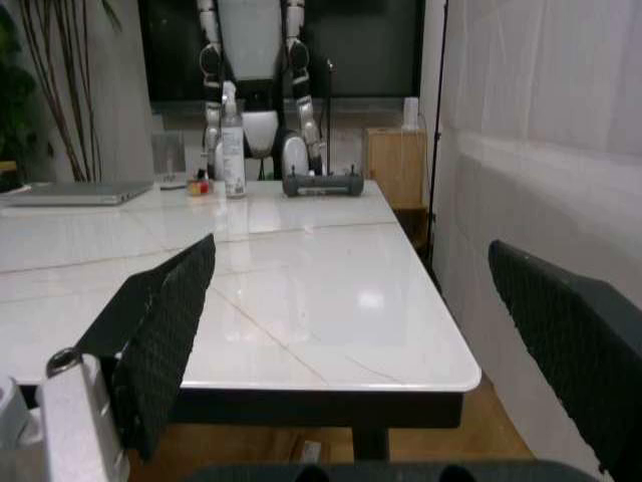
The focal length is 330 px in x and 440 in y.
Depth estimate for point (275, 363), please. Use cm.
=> 32.0 centimetres
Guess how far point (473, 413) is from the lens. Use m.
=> 1.337 metres
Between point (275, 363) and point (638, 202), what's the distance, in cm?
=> 86.2 centimetres
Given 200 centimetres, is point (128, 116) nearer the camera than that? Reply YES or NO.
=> NO
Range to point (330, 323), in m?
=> 0.375 metres
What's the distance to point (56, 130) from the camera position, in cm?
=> 260.6 centimetres
